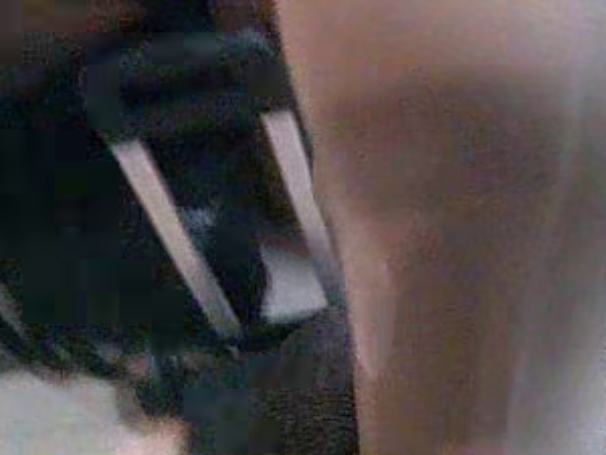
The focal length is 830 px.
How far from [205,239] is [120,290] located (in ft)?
0.500

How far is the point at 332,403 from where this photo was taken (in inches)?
2.76

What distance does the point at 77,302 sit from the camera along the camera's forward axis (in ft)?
3.254

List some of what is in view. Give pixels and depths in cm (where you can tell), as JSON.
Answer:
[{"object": "black folding hand trolley", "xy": [198, 193], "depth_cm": 88.2}, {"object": "pale glossy broom handle", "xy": [540, 211]}]

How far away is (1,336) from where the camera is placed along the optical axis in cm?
102.5

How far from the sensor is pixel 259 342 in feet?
2.994

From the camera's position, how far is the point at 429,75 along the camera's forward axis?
0.170 ft

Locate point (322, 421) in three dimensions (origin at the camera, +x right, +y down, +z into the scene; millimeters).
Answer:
(2, 16, 69)

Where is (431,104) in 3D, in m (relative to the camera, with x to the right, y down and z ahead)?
(0.008, -0.008, 0.053)

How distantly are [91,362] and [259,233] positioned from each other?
10.37 inches

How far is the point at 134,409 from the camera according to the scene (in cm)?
98.7

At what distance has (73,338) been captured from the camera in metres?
1.008

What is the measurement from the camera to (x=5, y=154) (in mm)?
941
